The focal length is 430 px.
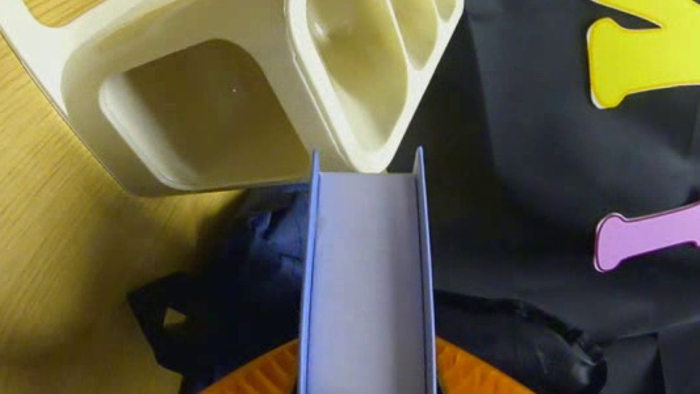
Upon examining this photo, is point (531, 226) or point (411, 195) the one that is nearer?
point (411, 195)

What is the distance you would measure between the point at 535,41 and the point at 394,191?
1.491ft

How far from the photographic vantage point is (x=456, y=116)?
568 millimetres

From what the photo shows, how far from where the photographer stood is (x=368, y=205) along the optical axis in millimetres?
141

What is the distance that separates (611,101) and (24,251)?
0.670 meters

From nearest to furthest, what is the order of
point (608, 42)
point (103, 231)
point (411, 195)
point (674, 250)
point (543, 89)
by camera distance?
point (411, 195) < point (103, 231) < point (608, 42) < point (543, 89) < point (674, 250)

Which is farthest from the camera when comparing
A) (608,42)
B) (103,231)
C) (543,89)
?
(543,89)

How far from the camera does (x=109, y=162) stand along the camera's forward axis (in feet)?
0.639

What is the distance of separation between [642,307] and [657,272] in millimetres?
93

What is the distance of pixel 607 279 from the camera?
0.639 m

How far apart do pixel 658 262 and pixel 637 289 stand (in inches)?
2.87

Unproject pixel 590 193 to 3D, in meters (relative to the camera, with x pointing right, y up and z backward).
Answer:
(0.399, 0.001, -0.611)

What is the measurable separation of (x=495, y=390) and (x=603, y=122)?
0.583 meters

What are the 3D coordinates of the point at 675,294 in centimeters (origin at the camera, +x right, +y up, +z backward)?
(66.2, -24.5, -64.2)

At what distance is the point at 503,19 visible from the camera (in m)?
0.452

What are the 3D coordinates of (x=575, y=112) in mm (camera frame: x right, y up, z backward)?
(333, 138, -538)

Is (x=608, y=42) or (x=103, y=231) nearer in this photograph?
(x=103, y=231)

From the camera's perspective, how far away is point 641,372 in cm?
68.2

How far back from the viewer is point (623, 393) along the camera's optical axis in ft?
2.267

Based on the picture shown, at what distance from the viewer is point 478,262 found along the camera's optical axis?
0.718m

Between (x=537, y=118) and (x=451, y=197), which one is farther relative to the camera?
(x=451, y=197)

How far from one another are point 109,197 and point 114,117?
0.064m

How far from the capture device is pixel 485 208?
69.1 cm
